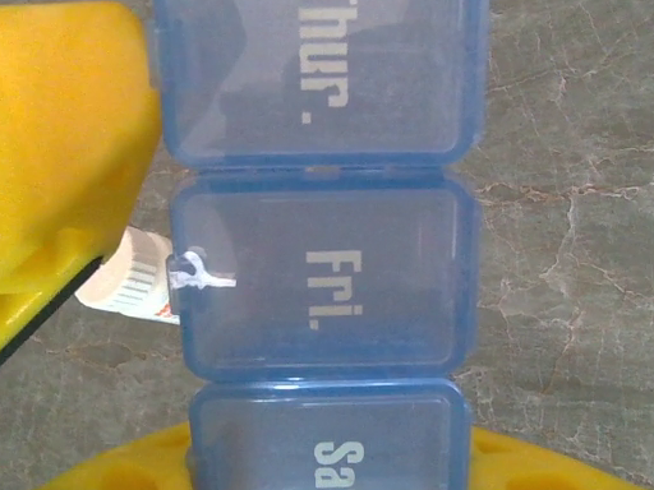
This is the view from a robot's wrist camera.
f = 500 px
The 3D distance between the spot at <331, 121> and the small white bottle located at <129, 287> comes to 19.1 centimeters.
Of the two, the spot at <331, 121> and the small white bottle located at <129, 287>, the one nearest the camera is the spot at <331, 121>.
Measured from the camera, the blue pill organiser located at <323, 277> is 6.6 centimeters away.
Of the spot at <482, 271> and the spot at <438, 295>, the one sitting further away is the spot at <482, 271>.
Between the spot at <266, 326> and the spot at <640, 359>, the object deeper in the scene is the spot at <640, 359>.
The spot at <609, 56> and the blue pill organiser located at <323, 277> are 23.6 centimeters apart.
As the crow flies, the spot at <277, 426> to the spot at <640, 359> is 18.9 centimeters.
